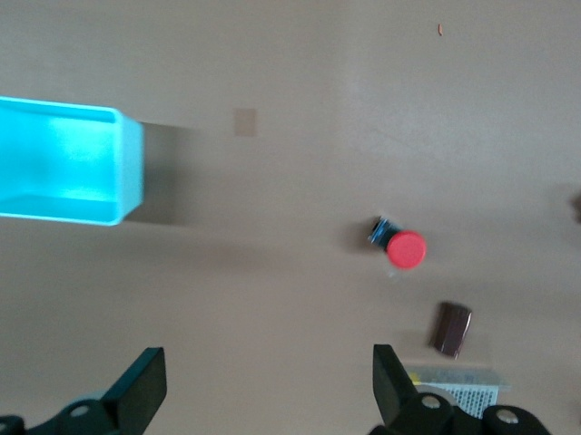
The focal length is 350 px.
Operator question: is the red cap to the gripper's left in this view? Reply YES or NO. NO
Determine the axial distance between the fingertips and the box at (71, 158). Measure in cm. 23.0
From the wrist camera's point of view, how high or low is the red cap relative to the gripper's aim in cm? up by 1.9
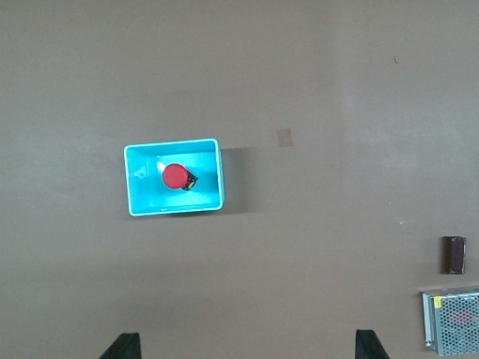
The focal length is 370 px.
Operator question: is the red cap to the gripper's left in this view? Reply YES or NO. YES
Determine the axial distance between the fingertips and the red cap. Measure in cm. 38.6
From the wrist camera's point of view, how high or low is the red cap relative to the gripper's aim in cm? up by 6.9
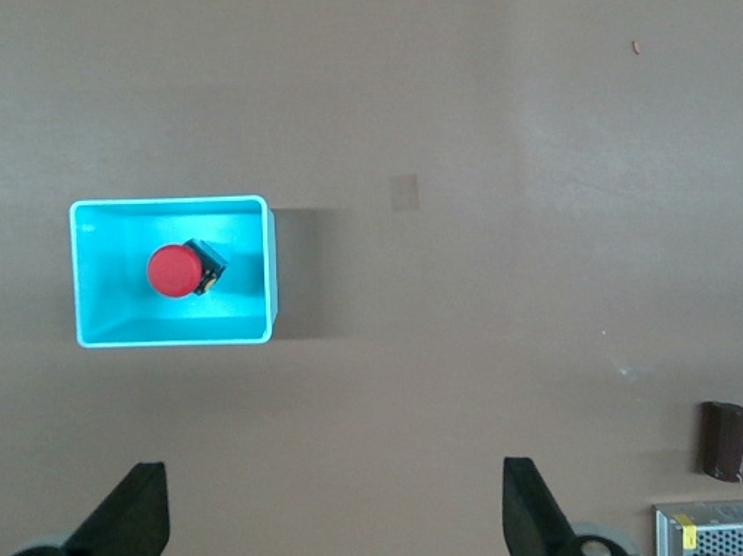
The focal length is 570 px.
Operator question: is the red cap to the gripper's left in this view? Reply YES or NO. YES
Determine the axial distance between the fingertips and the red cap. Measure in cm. 24.3
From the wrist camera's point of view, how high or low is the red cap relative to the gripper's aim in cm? up by 3.3
